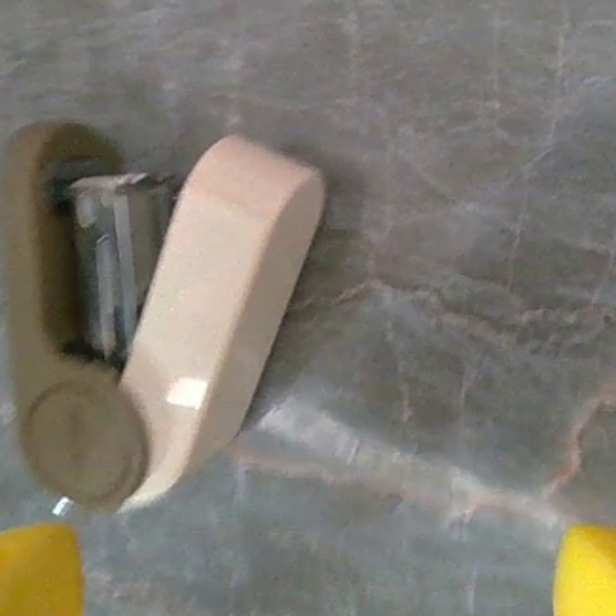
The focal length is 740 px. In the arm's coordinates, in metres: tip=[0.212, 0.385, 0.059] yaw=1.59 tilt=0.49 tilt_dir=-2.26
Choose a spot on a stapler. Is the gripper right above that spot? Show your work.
Stapler: pixel (199, 308)
Going straight down, the gripper lands at: (406, 450)
Gap right in the image: about -0.026 m
Gap up in the image: about 0.028 m
Image right, in the arm's axes = (cos(yaw), sin(yaw)) = (cos(1.59), sin(1.59)) = (-0.019, 1.000)
Image up, in the arm's axes = (-sin(yaw), cos(yaw)) = (-1.000, -0.019)
Move = gap right * image right + gap up * image up = -0.026 * (-0.019, 1.000) + 0.028 * (-1.000, -0.019) = (-0.028, -0.027) m
Target = tip + move = (0.212, 0.385) + (-0.028, -0.027) = (0.184, 0.358) m
Distance to move = sqrt((-0.028)^2 + (-0.027)^2) = 0.039 m
Lined up (within 0.02 m)? 0.039 >= 0.02, so no
